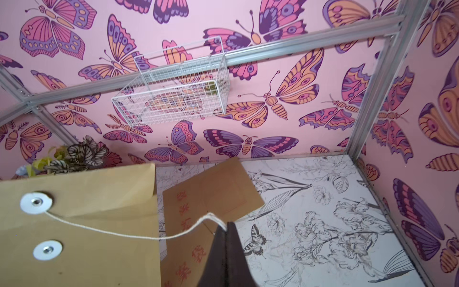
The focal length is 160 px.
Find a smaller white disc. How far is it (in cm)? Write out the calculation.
Position in the image: (48, 249)
Endpoints: (45, 241), (50, 259)
Size in pixels = sqrt((50 - 45)^2 + (259 - 241)^2) = 19 px
Real size ≈ 2.2 cm
Depth = focal length * real size / size in pixels = 160 * 2.2 / 19 = 18.5 cm
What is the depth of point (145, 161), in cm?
81.5
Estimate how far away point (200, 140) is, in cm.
68.5
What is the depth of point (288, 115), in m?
0.576
